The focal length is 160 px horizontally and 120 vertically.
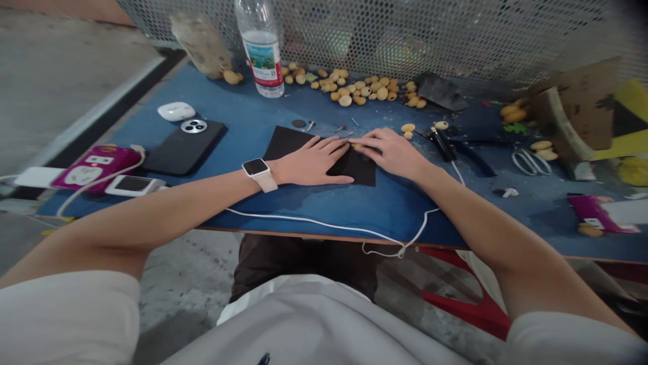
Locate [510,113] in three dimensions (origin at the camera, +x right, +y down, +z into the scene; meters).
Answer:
(0.516, -0.256, 0.430)

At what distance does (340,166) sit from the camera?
0.313 metres

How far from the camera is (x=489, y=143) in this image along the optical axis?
40.7 centimetres

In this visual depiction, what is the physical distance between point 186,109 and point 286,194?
0.309 meters

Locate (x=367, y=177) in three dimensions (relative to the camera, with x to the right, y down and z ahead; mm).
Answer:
(93, -20, 315)

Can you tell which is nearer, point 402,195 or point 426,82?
point 402,195

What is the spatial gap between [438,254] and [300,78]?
1488 millimetres

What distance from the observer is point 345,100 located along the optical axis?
388 millimetres

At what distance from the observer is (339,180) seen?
0.945ft

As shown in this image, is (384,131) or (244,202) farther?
(384,131)

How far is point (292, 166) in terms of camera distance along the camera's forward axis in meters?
0.255

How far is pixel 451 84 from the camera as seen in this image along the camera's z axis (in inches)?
17.88

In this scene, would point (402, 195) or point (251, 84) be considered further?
point (251, 84)

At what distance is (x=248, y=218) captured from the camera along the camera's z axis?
256mm

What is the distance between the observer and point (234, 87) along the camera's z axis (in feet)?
1.273

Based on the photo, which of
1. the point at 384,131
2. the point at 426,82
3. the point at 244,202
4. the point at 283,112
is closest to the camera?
the point at 244,202

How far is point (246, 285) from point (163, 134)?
498 mm

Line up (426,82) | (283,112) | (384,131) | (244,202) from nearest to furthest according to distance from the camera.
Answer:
(244,202)
(384,131)
(283,112)
(426,82)

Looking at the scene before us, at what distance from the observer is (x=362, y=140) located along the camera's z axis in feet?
0.986

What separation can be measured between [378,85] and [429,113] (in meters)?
0.173

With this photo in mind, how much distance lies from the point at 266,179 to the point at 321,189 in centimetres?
10.4

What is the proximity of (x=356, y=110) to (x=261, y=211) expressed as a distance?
393 millimetres

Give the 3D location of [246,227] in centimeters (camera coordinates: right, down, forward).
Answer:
(-12.1, 9.2, 25.5)
